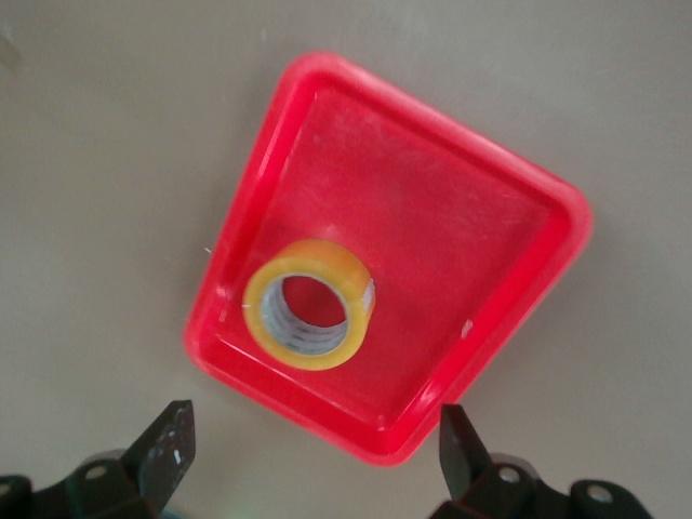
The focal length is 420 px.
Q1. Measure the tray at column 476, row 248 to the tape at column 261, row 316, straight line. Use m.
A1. About 0.200 m, straight-line.

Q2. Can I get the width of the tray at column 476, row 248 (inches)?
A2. About 10.5 in.

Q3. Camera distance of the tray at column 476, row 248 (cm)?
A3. The camera is 36.1 cm from the tray at column 476, row 248.

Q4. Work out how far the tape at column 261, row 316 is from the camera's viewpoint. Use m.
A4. That's 0.380 m.

